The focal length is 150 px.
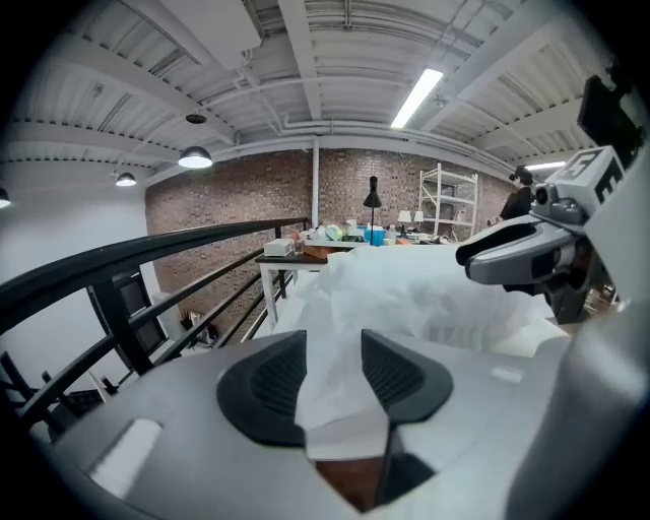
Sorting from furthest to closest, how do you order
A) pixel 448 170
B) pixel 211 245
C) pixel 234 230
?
pixel 211 245, pixel 448 170, pixel 234 230

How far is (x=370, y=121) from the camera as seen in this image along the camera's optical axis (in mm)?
2366

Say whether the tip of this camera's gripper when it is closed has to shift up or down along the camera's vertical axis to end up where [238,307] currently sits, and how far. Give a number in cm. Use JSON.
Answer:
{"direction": "down", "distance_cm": 123.4}

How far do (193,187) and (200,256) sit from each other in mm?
1748

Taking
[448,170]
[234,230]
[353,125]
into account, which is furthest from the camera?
[448,170]

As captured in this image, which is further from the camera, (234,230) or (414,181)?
(414,181)

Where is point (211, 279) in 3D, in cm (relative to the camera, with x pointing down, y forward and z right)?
(11.3, 62.4, -55.5)

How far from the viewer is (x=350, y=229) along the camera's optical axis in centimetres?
98.7

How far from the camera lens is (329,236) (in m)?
0.917

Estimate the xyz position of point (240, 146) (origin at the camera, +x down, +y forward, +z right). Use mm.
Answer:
(-2226, 2481, -1797)

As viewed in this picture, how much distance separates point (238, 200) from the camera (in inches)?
115.85

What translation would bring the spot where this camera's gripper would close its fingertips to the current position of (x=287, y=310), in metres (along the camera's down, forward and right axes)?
(0.093, 0.285, -0.118)

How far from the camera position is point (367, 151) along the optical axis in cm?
263.4

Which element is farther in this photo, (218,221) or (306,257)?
(218,221)

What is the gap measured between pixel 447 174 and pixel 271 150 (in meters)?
3.336

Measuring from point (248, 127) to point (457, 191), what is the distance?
4.714 metres

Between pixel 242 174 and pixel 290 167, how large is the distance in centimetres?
109.6

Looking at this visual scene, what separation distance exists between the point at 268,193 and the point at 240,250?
56.04 inches

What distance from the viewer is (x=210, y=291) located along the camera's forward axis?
11.394 ft

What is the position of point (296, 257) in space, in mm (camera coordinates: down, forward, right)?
(8, 956, -206)

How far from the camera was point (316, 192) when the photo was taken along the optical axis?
2.744 m

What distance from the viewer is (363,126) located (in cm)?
217.6

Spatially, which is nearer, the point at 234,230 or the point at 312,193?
the point at 234,230

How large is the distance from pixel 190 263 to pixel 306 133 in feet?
14.048

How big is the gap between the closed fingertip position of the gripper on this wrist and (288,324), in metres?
0.278

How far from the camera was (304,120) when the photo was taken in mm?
2376

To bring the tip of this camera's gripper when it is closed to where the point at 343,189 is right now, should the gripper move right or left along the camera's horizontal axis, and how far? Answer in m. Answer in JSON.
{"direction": "right", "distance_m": 0.284}
